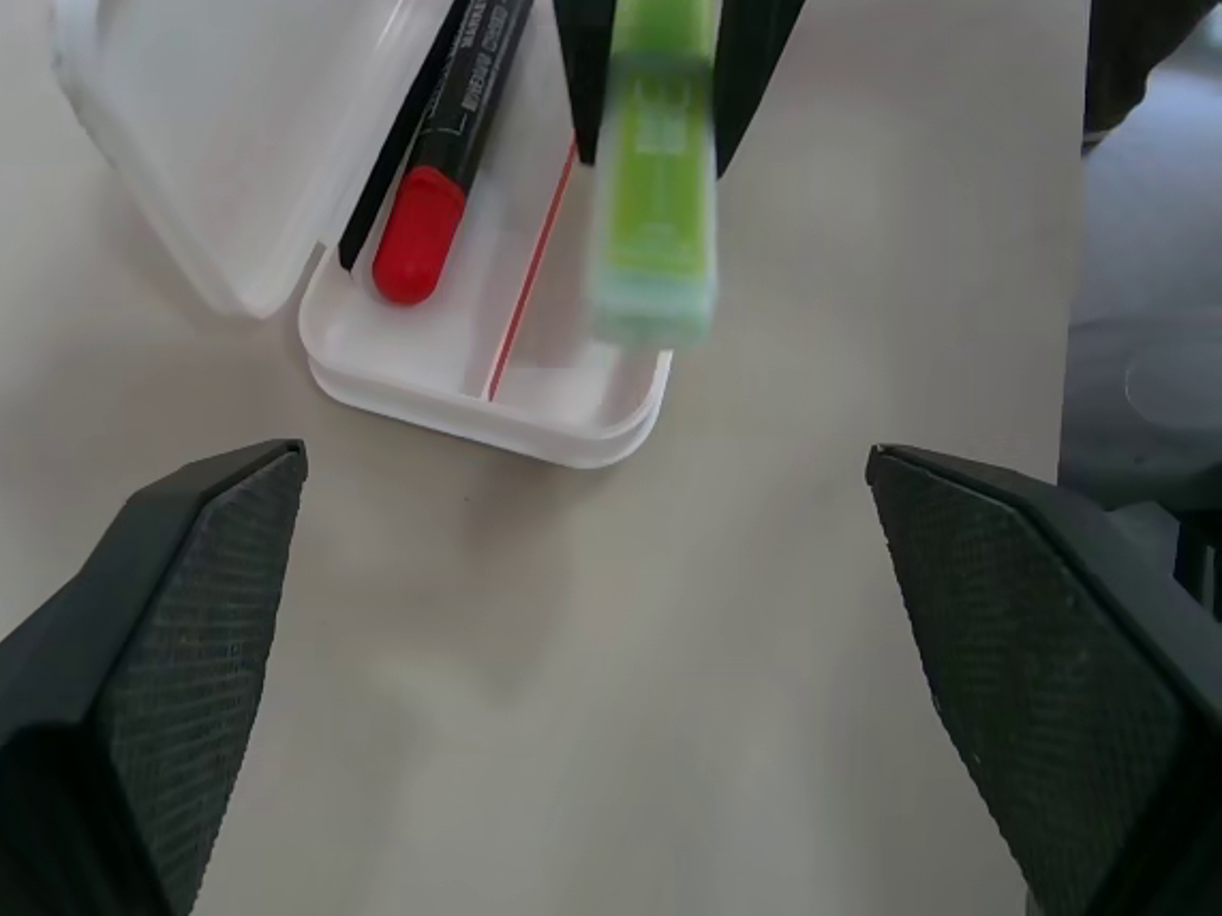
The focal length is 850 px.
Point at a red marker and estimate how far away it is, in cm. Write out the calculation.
Position in the image: (431, 200)
Endpoints: (427, 115), (486, 134)
Size in the image = √((486 - 427)² + (134 - 115)²) = 62 px
Actual size ≈ 1.6 cm
Depth = focal length × actual size / size in the image = 850 × 1.6 / 62 = 21.9 cm
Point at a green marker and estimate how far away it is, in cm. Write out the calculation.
Position in the image: (653, 264)
Endpoints: (600, 158), (715, 158)
Size in the image = 715 - 600 = 115 px
Actual size ≈ 2.1 cm
Depth = focal length × actual size / size in the image = 850 × 2.1 / 115 = 15.5 cm
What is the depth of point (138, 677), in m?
0.061
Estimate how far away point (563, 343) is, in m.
0.220
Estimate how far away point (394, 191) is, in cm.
22.7
